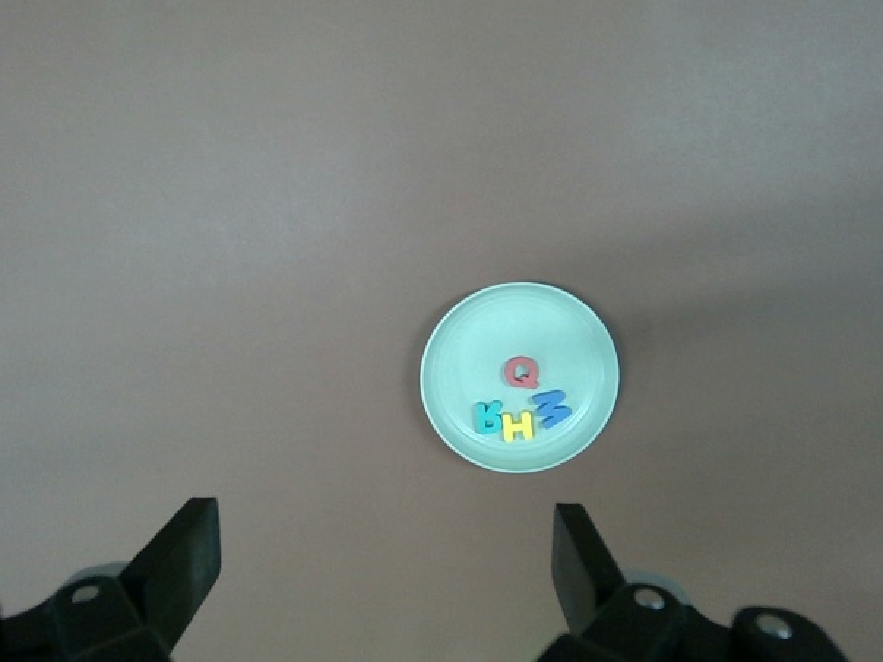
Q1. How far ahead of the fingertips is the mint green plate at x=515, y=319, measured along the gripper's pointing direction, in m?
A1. Roughly 0.424 m ahead of the tips.

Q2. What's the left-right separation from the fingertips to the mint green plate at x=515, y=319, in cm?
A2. 10.3 cm to the right, roughly.

